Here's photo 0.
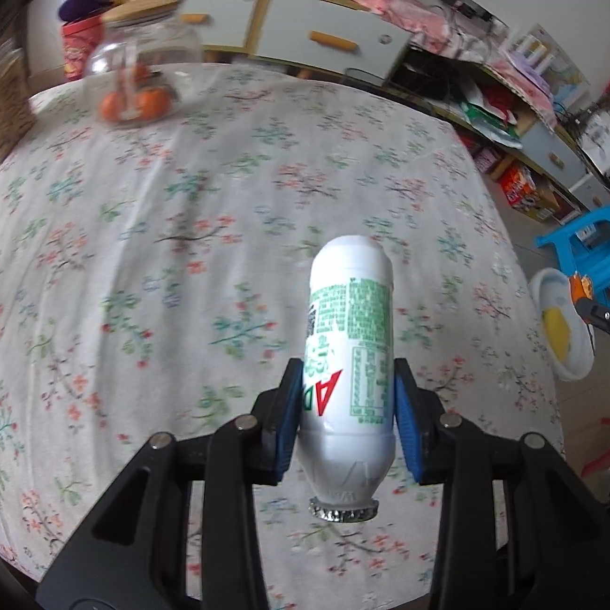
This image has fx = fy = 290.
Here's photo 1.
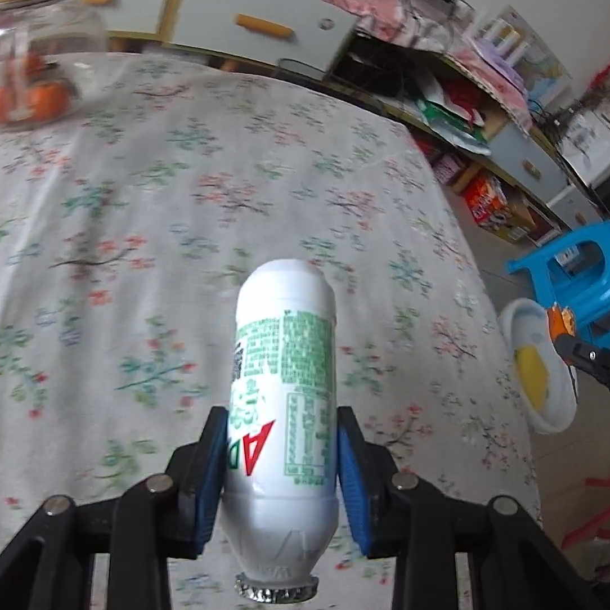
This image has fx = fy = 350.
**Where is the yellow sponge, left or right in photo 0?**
right

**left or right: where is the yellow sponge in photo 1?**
right

